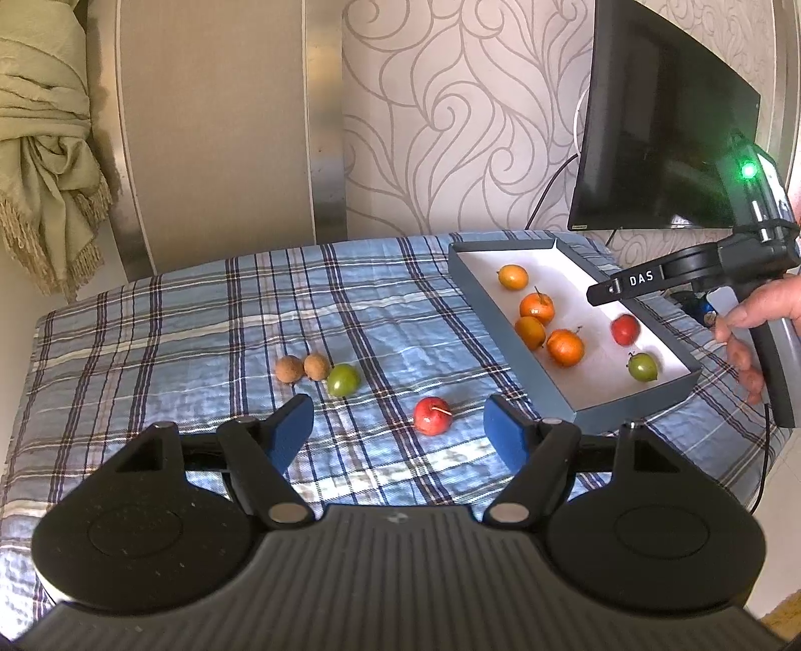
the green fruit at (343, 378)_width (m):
0.028
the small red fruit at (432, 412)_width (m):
0.029
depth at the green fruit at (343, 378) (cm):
30.6
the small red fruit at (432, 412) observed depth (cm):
27.1
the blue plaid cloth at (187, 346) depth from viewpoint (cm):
35.5
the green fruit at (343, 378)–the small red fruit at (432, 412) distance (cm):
8.1
